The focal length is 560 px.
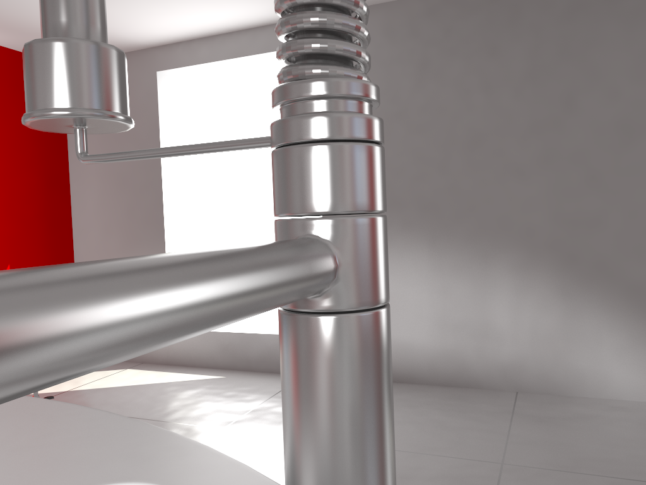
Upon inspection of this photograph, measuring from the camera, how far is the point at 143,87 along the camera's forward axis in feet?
15.0

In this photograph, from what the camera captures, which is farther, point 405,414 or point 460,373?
point 460,373

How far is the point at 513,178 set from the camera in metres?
3.53

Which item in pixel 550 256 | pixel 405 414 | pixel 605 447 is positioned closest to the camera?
pixel 605 447

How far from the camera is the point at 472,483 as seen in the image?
2389mm

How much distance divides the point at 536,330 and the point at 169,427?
2301 mm

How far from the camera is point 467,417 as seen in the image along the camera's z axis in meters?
3.17

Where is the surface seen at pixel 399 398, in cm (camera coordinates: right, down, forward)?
(48, 99, 355)

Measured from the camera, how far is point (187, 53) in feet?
14.5

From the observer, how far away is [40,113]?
0.23 metres

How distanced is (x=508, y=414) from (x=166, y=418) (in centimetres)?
201

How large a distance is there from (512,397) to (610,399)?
564 mm

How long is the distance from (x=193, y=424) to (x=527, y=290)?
2189mm

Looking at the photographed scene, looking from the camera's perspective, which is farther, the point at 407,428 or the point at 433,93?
the point at 433,93

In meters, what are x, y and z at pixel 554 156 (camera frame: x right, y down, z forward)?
(1.42, -0.52, 3.43)

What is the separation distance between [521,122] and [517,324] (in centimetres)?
128

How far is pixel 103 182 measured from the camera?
15.8ft

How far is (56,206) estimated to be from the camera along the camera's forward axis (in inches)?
189

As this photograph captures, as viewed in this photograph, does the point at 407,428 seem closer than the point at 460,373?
Yes

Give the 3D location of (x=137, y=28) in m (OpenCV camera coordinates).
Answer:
(-1.36, -1.56, 4.08)

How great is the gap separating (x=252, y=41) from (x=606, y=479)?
11.6 ft

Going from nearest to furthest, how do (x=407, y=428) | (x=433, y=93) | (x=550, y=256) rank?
(x=407, y=428) < (x=550, y=256) < (x=433, y=93)

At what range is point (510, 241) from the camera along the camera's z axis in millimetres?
3555
